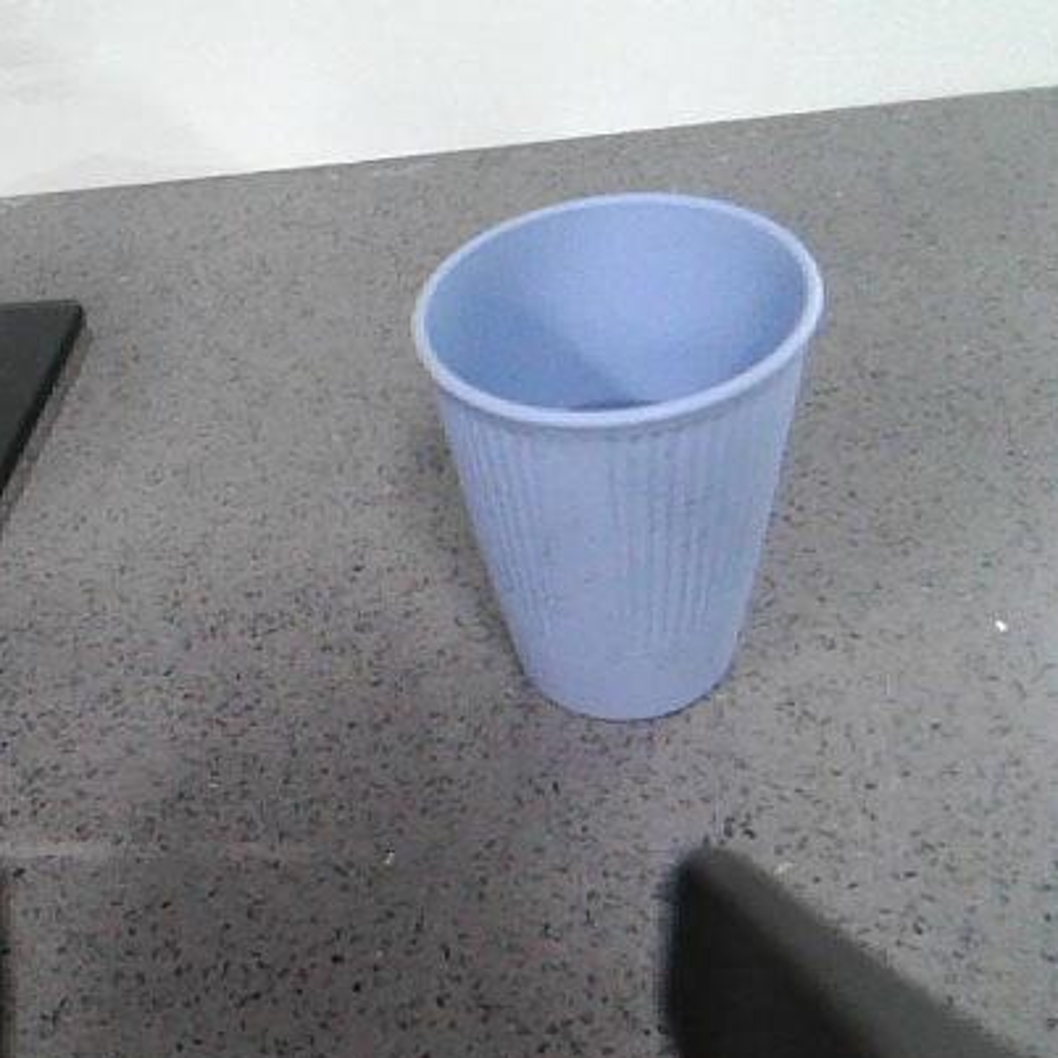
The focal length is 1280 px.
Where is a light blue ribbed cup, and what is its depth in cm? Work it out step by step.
Location: (609, 343)
Endpoints: (528, 673), (647, 195)
Apparent span = √((647 - 528)² + (673 - 195)²) = 493 px
True span ≈ 11.7 cm
Depth = focal length × true span / apparent span = 1280 × 11.7 / 493 = 30.4 cm
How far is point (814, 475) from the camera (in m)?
0.374
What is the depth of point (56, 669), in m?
0.374
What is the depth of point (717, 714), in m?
0.320
